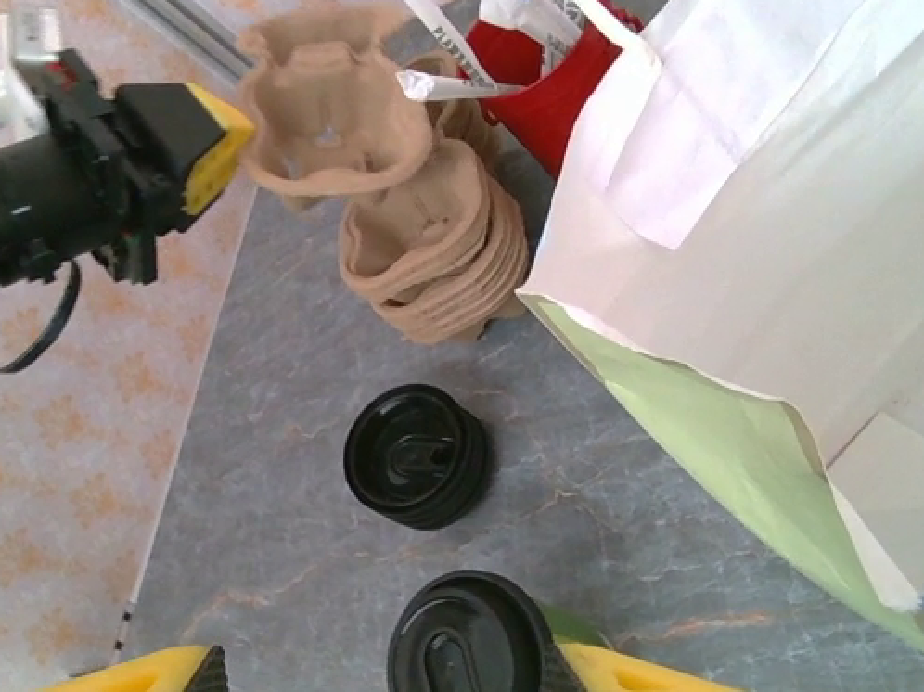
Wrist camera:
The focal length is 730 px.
Should a rope on the bag located at 782,206 be pulled leftwards to centre it in the frame?

yes

Was the camera aimed too far right to have the bag located at 782,206 centred?

no

